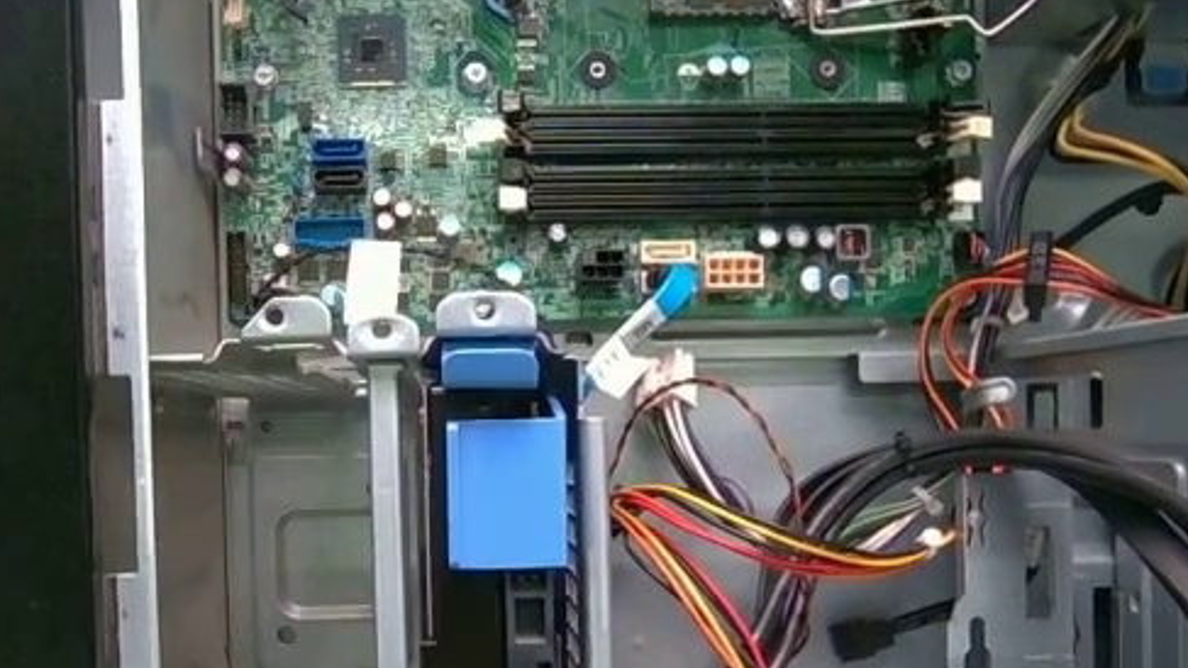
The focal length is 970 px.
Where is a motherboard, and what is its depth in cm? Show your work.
Position in the image: (540, 71)
Opposite edges: (220, 90), (976, 90)
Size in the image = 976 - 220 = 756 px
Real size ≈ 24.3 cm
Distance = focal length * real size / size in the image = 970 * 24.3 / 756 = 31.2 cm
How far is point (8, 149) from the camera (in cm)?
14.8
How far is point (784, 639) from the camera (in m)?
0.264
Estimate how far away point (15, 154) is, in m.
0.148
